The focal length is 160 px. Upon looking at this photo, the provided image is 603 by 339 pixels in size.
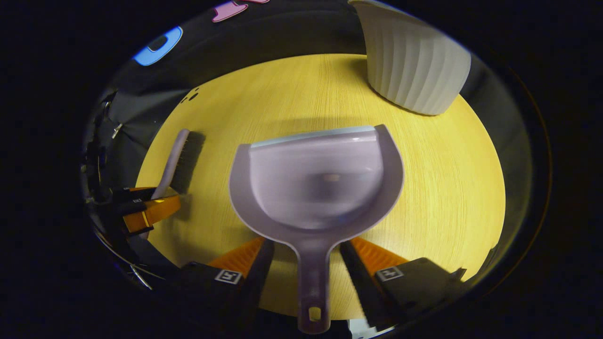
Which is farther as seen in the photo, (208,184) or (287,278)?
(208,184)

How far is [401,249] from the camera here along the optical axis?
0.458ft

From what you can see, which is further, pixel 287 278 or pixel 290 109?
pixel 290 109

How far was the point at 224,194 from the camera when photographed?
22.9 centimetres

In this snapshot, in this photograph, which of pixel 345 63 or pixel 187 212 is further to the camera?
pixel 345 63

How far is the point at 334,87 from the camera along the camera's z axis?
0.888 ft

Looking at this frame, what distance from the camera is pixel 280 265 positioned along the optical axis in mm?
166

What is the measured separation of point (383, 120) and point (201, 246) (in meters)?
0.410

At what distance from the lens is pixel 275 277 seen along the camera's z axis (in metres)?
0.159

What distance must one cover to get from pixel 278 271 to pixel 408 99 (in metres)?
0.354

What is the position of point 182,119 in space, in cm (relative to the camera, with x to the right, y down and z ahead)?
(-43.9, -22.4, 38.7)

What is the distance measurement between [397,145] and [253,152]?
0.213 meters

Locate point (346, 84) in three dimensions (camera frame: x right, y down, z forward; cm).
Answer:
(9.6, -21.9, 26.8)

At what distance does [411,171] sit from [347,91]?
0.708 ft

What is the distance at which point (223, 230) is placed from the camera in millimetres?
205

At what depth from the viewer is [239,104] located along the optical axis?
0.318 meters

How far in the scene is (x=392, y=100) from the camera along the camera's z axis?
20.5 centimetres

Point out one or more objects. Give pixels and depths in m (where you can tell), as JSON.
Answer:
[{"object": "white ribbed garbage bin", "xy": [414, 65]}, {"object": "lilac dustpan", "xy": [320, 184]}, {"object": "broom", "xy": [181, 157], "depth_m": 0.282}, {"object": "desktop", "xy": [448, 188]}]
